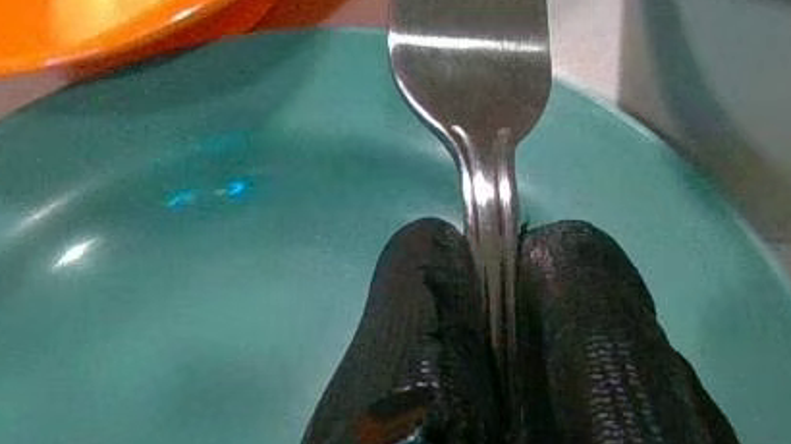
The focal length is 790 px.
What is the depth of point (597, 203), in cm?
15.2
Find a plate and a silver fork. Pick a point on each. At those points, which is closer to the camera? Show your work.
Plate: at (87, 323), depth ≈ 17.8 cm
Silver fork: at (469, 39), depth ≈ 12.7 cm
Comparison: 12.7 < 17.8
Closer to the camera: silver fork
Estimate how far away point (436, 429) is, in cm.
6.3
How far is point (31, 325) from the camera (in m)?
0.179
